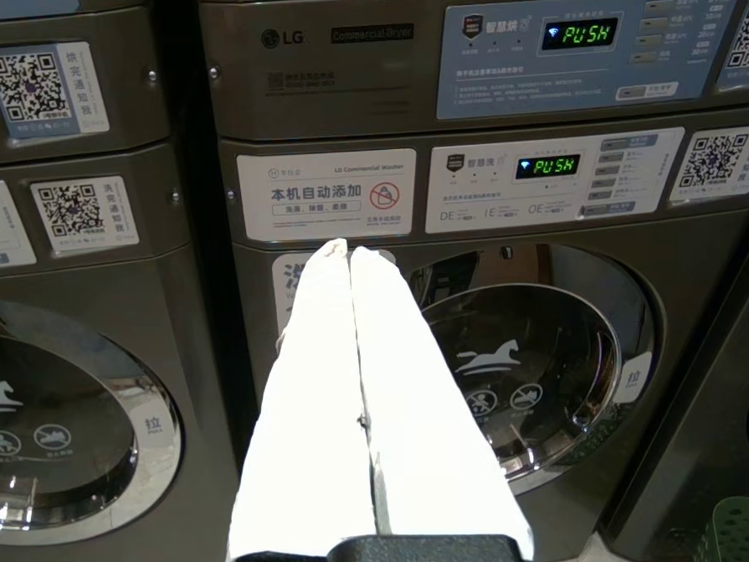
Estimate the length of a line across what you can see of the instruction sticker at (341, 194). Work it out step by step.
Actual size ≈ 19.0 cm
Endpoints: (242, 199), (412, 192)
Size in the image = sqrt((412 - 242)^2 + (199 - 192)^2) = 170 px
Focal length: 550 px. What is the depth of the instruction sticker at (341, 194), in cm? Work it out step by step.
Depth = focal length * actual size / size in the image = 550 * 19.0 / 170 = 61.5 cm
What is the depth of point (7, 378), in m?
0.766
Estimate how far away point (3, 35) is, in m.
0.496
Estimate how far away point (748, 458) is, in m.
0.935
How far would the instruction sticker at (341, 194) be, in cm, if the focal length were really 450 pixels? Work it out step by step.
Depth = focal length * actual size / size in the image = 450 * 19.0 / 170 = 50.3 cm
